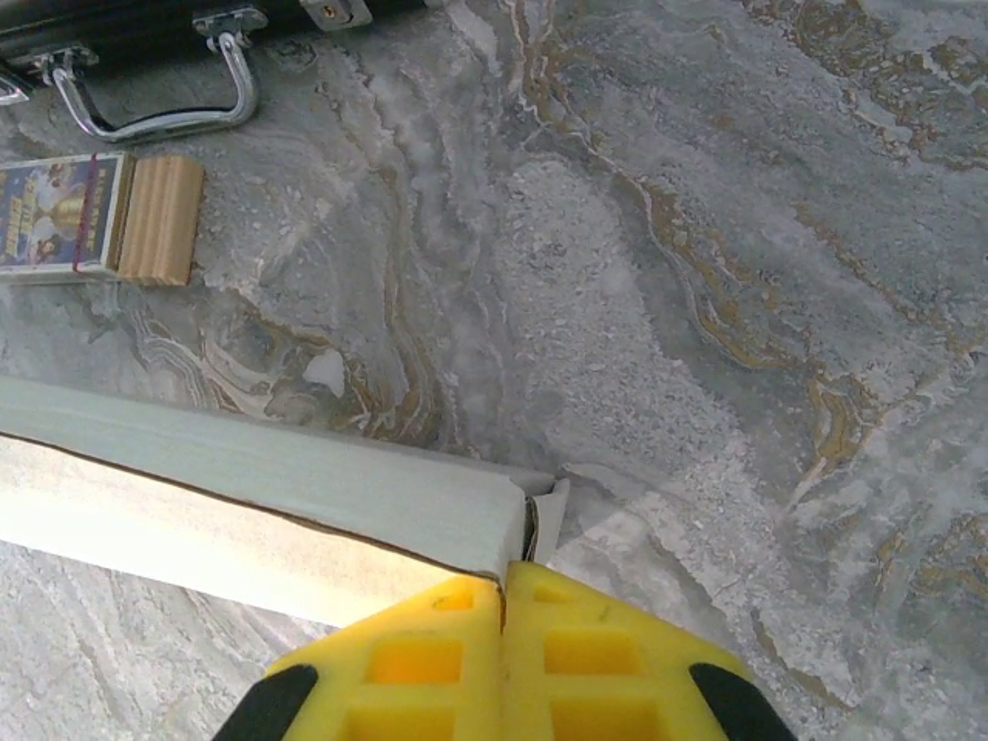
Toward the small ridged wooden block at (162,216), how far does the tiny printed card at (59,209) need to go in each camera direction: left/right, up/down, forward/back? Measure in cm. No need to be exact. Positive means right and down and forward.
(+6, +1, -1)

The small ridged wooden block at (162,216) wider than 7 cm?
no

